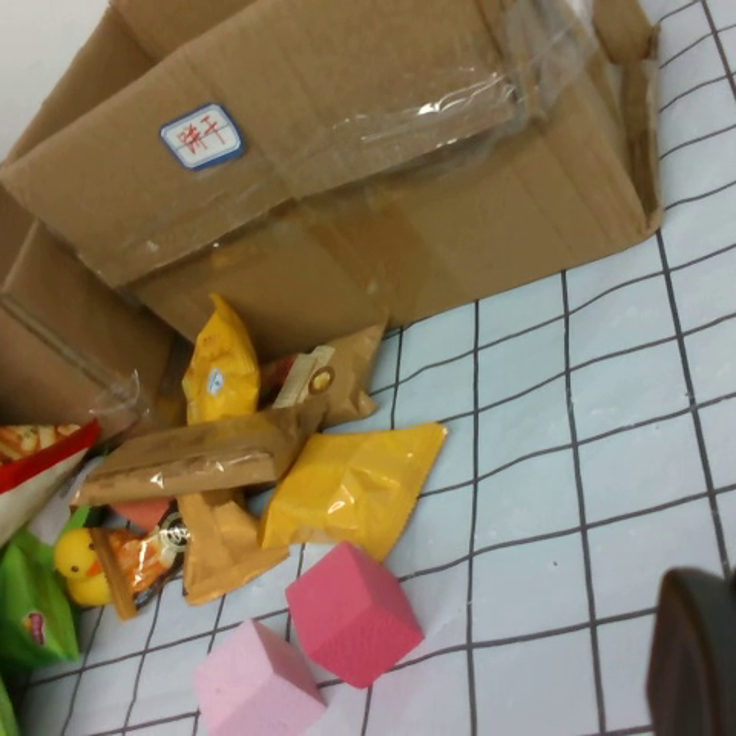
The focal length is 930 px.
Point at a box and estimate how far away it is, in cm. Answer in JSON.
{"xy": [422, 157], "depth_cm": 40.6}
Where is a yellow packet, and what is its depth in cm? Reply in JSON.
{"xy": [350, 489], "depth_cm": 41.5}
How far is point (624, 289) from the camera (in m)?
0.428
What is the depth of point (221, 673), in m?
0.379
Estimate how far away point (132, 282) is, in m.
0.506
